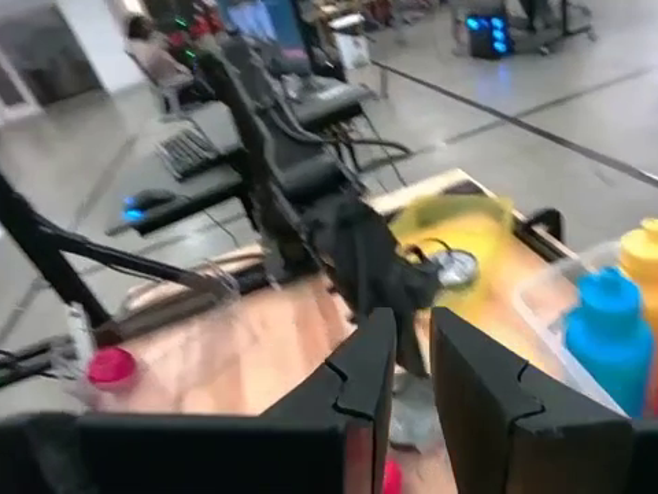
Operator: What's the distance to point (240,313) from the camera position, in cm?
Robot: 75.5 centimeters.
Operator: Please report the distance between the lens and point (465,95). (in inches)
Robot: 161.7 inches.
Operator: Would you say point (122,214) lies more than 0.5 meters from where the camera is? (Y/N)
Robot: Y.
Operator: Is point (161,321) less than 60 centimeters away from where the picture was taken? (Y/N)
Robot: N.
